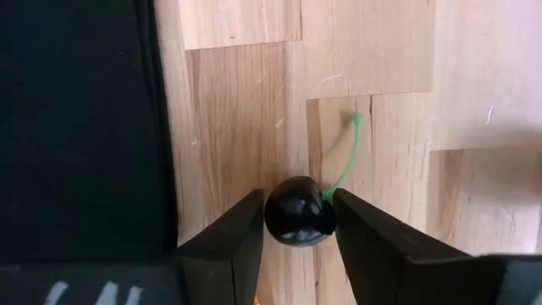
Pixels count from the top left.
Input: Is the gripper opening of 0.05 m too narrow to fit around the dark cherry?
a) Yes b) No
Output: b)
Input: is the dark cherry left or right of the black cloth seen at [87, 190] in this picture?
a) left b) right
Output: b)
